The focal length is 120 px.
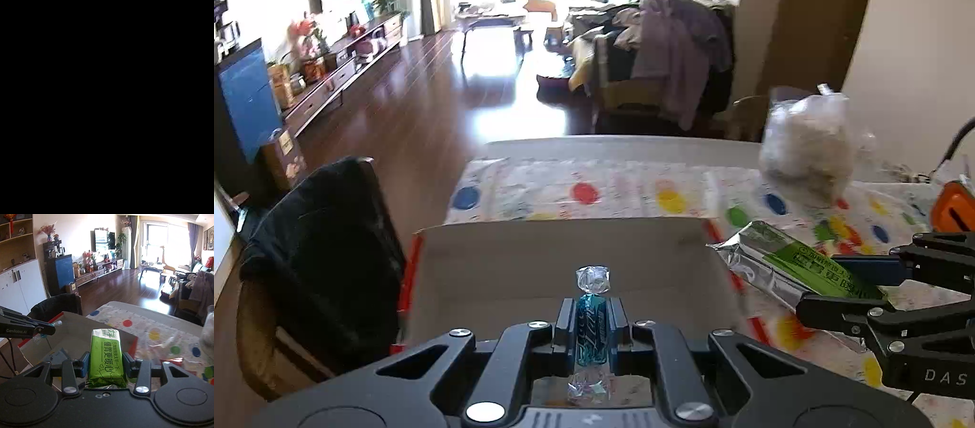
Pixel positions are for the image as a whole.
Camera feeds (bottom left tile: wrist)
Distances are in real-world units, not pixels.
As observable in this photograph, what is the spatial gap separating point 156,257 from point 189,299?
9.966 feet

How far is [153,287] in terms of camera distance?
2965 mm

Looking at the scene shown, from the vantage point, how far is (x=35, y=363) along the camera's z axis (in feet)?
1.141

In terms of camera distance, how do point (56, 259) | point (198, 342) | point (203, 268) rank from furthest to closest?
point (203, 268), point (56, 259), point (198, 342)

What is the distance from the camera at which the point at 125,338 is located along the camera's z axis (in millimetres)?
332

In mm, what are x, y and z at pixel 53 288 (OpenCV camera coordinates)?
(-1045, -651, 2185)

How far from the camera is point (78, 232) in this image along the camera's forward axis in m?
2.322

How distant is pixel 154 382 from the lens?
299 millimetres

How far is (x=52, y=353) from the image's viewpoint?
35.6cm

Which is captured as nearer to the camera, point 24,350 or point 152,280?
point 24,350

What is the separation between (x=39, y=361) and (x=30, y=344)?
81 mm

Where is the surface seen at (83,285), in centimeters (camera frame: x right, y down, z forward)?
(-61.3, -91.3, 302.5)

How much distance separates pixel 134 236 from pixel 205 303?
382.9 cm

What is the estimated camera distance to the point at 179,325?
506mm

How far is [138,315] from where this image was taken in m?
0.574

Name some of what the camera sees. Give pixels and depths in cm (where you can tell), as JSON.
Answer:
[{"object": "candy", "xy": [57, 323]}, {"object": "green foil snack packet", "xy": [105, 355], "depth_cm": 13.2}, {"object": "red packet", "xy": [173, 360]}]

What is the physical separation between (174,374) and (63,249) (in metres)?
2.618

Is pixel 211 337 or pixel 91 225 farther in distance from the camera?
pixel 91 225
